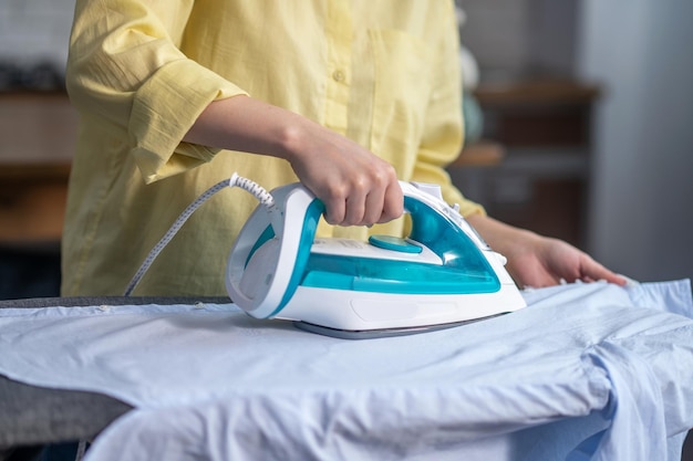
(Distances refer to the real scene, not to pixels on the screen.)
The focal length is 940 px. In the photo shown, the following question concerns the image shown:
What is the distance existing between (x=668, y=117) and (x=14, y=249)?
2727mm

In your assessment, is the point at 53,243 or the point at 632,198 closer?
the point at 53,243

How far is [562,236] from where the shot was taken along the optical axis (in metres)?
4.07

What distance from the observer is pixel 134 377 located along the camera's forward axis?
739mm

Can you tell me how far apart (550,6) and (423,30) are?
3.22 metres

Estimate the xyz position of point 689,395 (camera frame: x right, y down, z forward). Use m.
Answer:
(0.31, 0.15, 0.86)

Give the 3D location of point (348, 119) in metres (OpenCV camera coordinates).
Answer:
(0.00, -0.13, 1.11)

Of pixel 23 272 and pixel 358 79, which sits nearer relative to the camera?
pixel 358 79

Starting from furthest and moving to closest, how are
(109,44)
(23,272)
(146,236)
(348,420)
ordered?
(23,272) → (146,236) → (109,44) → (348,420)

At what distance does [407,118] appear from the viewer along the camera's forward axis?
1157mm

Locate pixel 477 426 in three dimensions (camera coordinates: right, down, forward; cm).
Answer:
(11, 16, 77)

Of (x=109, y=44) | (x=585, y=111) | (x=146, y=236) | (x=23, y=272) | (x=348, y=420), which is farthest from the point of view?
(x=585, y=111)

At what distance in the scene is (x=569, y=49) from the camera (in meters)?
4.19

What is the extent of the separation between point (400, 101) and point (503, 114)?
2.73m

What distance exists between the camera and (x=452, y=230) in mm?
1006

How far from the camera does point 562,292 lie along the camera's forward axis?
3.59 ft

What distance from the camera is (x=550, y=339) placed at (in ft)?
2.97

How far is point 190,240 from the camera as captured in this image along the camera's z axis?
1062 millimetres

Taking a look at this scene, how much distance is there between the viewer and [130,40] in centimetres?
90

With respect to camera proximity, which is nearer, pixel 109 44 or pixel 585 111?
pixel 109 44

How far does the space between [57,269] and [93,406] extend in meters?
2.48

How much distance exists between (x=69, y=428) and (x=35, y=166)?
2432 mm

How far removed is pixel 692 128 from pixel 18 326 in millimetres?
3528
